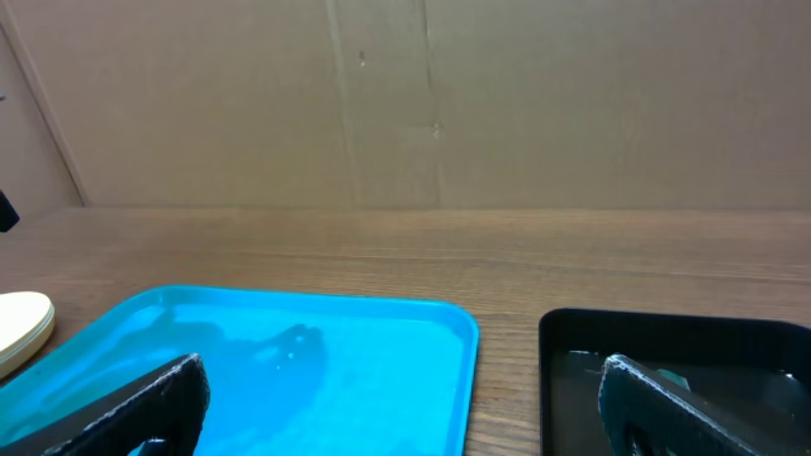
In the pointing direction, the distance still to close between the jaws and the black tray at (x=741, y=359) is 16.4 cm.
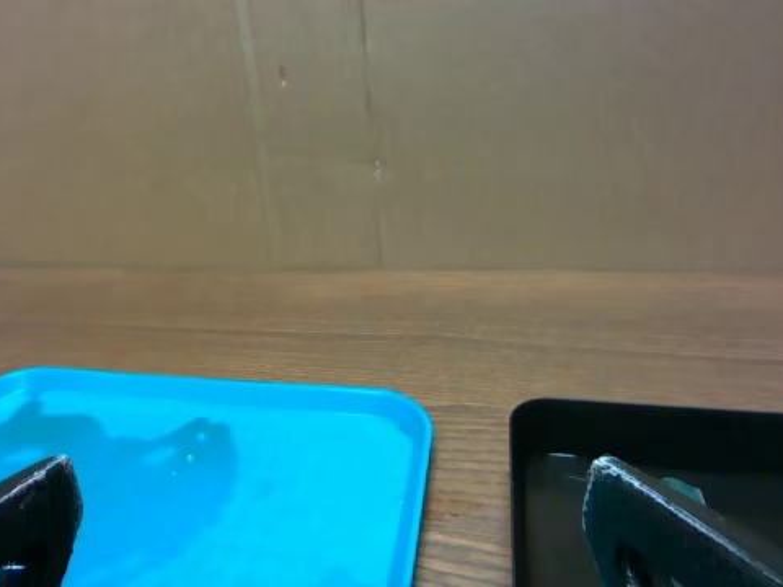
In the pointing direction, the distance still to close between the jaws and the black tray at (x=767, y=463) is 16.3 cm.
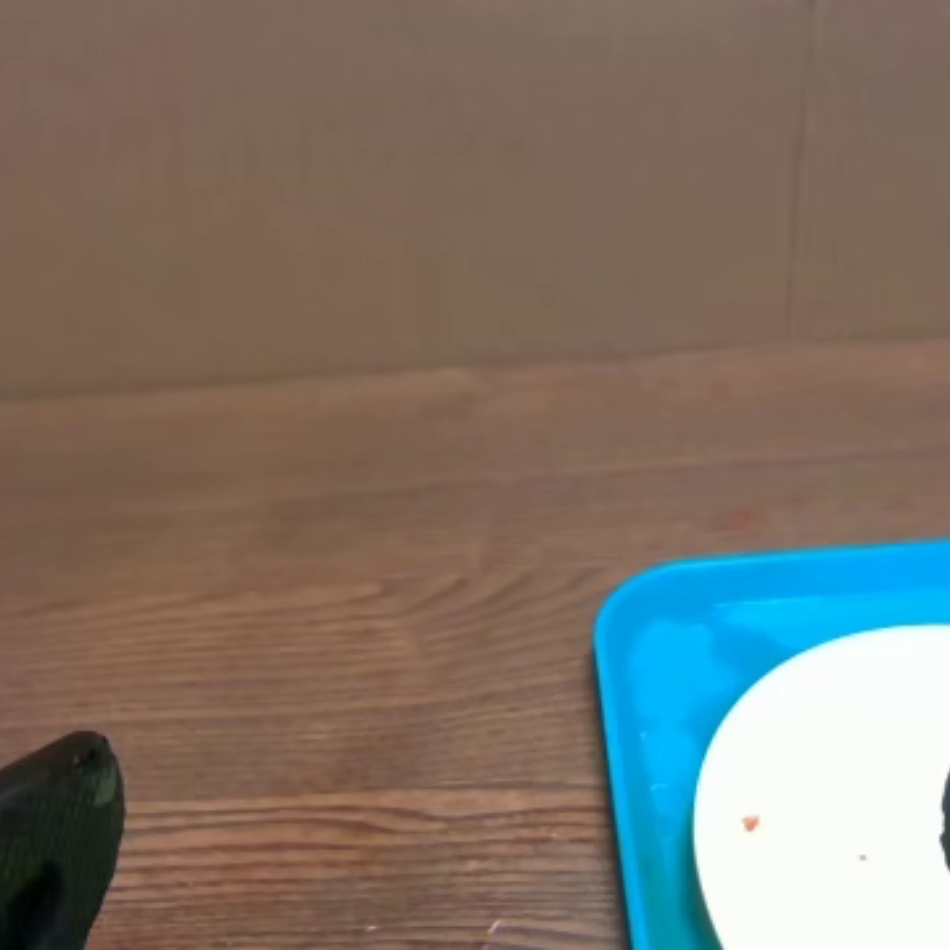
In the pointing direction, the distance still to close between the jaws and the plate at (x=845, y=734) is 15.4 cm.
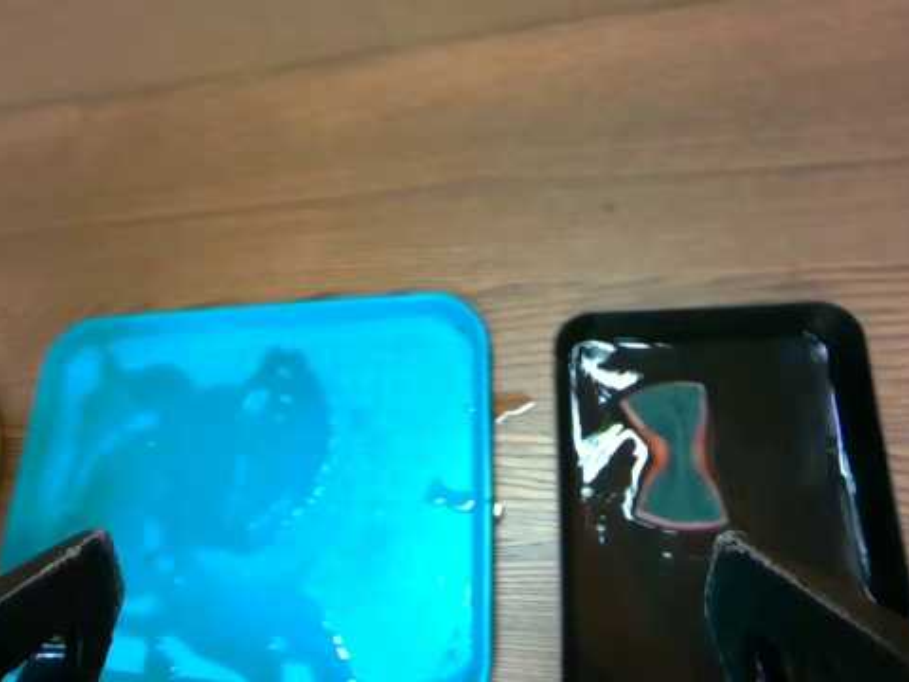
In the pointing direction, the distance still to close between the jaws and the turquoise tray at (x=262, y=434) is 34.7 cm.
